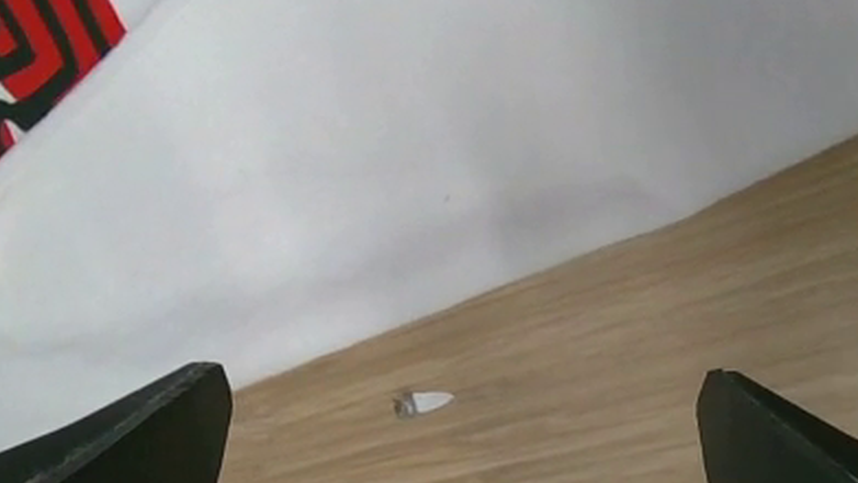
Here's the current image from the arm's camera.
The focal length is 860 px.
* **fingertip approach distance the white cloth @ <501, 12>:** 10.8 centimeters
